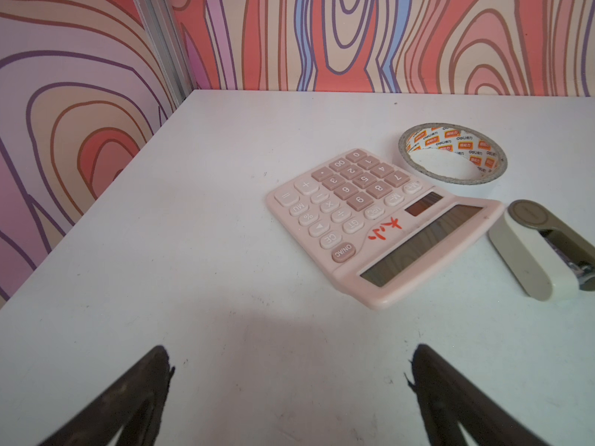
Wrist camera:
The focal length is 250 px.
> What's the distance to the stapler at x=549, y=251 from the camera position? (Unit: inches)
6.7 inches
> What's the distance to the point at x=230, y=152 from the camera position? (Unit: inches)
11.7 inches
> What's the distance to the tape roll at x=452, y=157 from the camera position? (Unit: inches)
10.3 inches
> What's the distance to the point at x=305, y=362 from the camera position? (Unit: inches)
6.2 inches
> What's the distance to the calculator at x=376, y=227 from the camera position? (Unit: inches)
7.3 inches
